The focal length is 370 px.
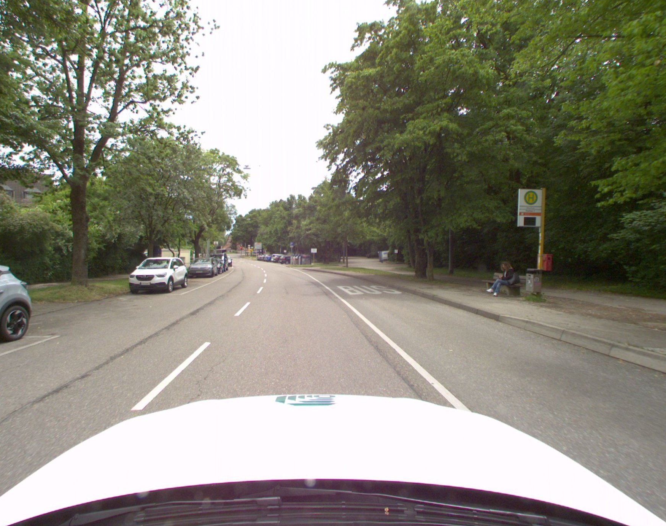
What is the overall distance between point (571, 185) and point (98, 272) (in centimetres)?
2753

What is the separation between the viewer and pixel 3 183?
788cm

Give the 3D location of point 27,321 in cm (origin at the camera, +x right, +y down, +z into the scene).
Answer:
(-621, 118, 698)

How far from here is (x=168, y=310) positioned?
416 inches

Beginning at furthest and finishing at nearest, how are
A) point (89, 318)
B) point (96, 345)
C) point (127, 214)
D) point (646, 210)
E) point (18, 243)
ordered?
point (127, 214), point (18, 243), point (646, 210), point (89, 318), point (96, 345)

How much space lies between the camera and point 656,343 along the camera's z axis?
19.4 feet

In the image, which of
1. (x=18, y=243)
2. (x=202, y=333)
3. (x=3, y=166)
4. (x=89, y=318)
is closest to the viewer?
(x=202, y=333)

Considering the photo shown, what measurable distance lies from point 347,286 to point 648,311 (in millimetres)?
11045

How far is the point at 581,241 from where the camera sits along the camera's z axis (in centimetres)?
1844

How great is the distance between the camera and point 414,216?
890 inches

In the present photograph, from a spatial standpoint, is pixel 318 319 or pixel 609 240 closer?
pixel 318 319

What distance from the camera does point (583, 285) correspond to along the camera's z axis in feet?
58.9

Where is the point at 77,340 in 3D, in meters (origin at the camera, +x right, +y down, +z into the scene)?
(-4.91, 1.47, 6.67)

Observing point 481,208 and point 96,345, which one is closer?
point 96,345

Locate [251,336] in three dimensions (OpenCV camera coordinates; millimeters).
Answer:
(-1611, 1404, 7088)

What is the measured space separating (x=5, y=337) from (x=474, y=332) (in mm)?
8956

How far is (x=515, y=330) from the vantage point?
7758 millimetres

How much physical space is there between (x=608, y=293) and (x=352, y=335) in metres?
12.5

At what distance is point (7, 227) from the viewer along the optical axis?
46.9 ft

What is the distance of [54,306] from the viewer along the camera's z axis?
11251 mm

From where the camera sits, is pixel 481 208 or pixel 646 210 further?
pixel 481 208

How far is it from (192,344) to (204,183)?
1773 cm

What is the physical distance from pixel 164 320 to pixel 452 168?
54.5 feet
